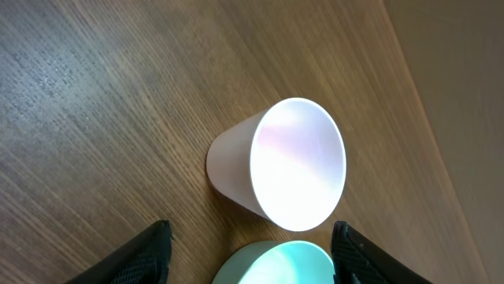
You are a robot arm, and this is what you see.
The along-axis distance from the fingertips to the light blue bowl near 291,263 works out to 9.6 centimeters.
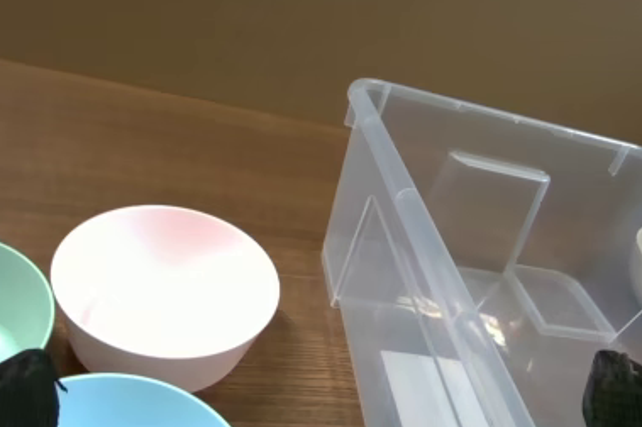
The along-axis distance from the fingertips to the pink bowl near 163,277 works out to 21.2 centimeters.
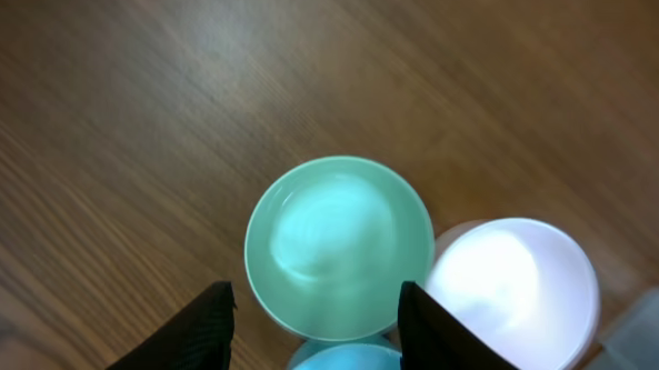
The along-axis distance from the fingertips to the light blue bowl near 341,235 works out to 15.3 centimeters.
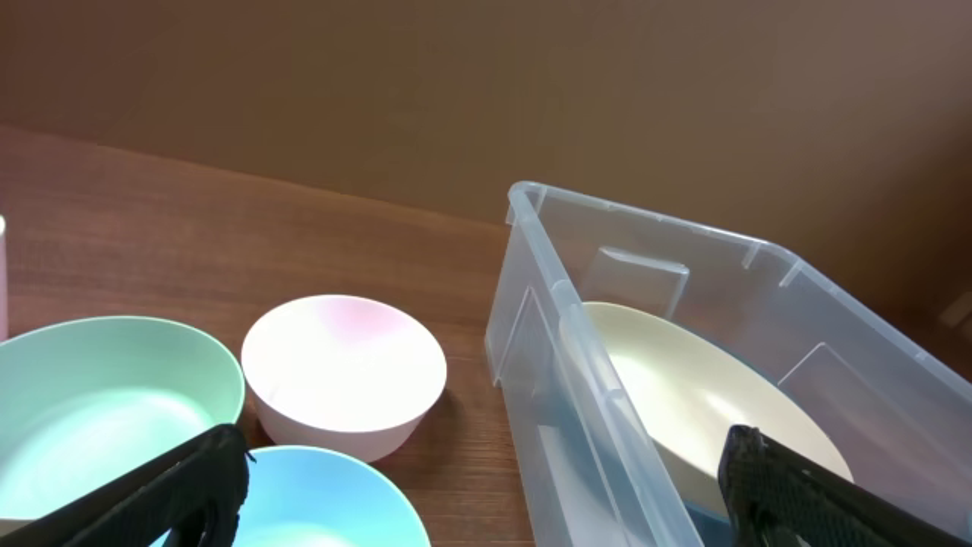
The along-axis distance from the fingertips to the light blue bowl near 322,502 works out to 9.5 centimeters.
